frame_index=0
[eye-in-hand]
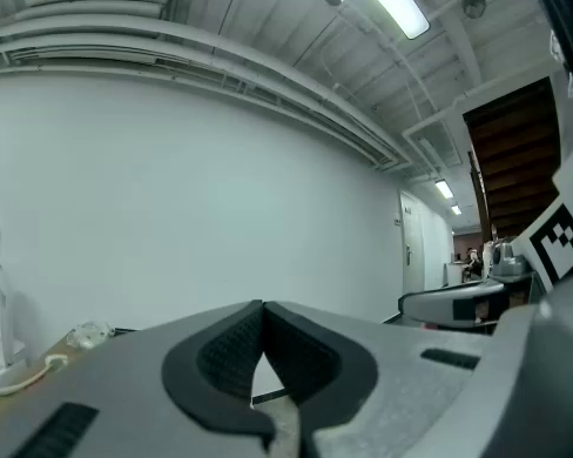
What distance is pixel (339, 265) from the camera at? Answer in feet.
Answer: 6.0 feet.
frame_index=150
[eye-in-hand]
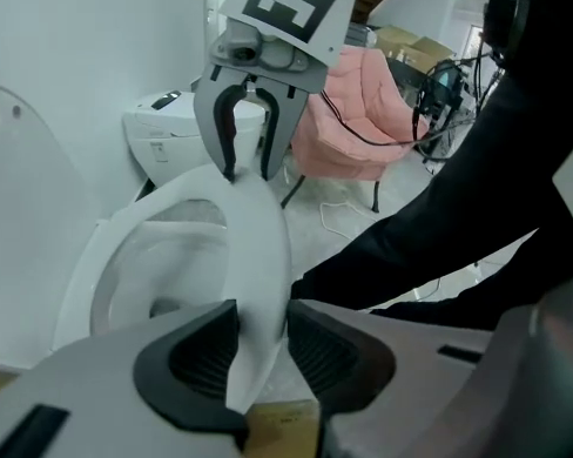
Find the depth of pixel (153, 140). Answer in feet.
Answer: 2.1 feet.
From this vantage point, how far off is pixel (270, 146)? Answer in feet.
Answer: 0.5 feet.
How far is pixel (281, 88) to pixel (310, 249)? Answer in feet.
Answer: 3.6 feet.
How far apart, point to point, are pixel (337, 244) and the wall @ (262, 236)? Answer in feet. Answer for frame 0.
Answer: 2.9 feet.
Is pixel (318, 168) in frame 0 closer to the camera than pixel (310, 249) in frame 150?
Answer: No.
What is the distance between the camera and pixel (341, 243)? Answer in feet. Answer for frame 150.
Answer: 4.2 feet.
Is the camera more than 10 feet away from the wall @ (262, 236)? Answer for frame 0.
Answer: No.
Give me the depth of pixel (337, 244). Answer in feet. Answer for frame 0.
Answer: 6.1 feet.
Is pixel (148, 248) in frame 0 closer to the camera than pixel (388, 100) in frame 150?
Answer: Yes.
